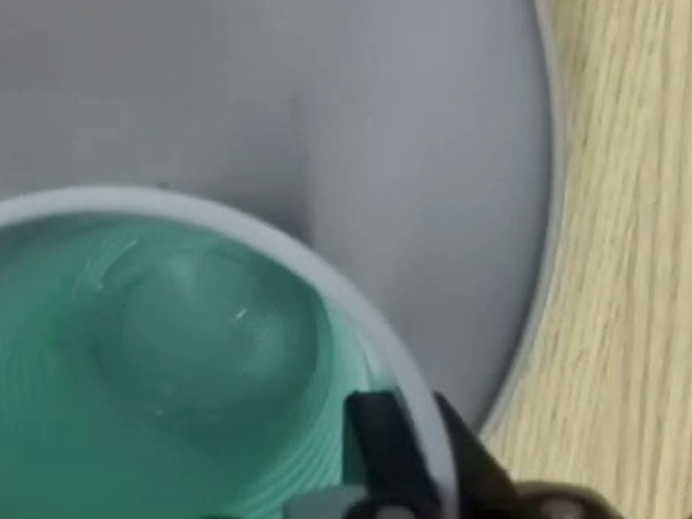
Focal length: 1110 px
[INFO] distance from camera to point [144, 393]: 25.2 centimeters
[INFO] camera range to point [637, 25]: 26.8 centimeters
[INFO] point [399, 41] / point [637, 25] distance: 5.4 centimeters
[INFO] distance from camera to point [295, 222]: 26.6 centimeters
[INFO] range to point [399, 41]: 25.9 centimeters
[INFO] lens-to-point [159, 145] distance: 26.0 centimeters
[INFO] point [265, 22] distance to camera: 25.8 centimeters
